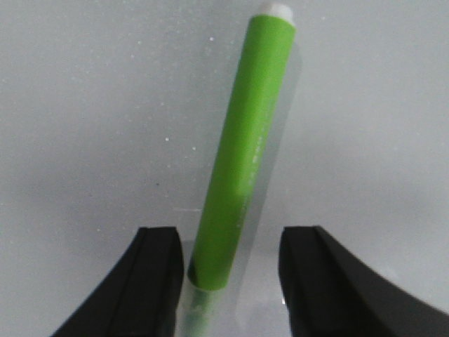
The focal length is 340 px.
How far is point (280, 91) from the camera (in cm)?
12.6
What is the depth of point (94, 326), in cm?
7.1
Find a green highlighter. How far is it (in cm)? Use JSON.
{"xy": [270, 33], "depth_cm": 10.5}
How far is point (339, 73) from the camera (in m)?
0.124
